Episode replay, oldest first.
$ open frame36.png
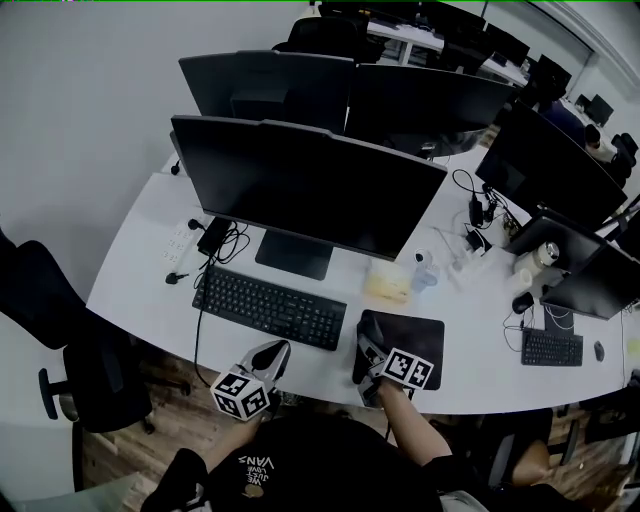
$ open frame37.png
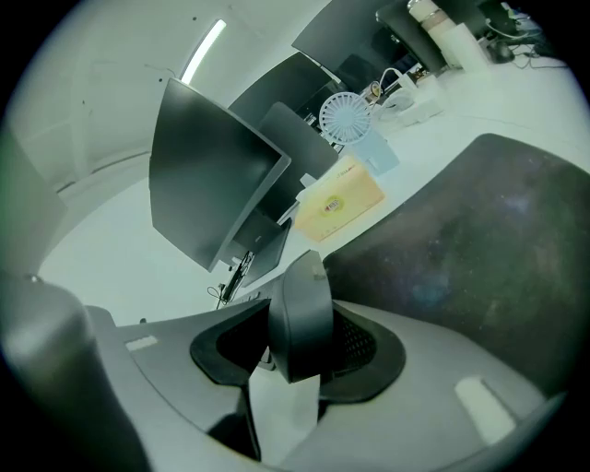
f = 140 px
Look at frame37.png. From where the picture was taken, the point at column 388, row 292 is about four inches away.
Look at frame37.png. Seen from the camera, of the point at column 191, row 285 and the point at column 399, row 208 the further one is the point at column 191, row 285.
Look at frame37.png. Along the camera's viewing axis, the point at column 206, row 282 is fifty inches out.
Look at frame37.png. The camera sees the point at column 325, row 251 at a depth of eight inches.
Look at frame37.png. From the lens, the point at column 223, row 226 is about thirteen inches away.
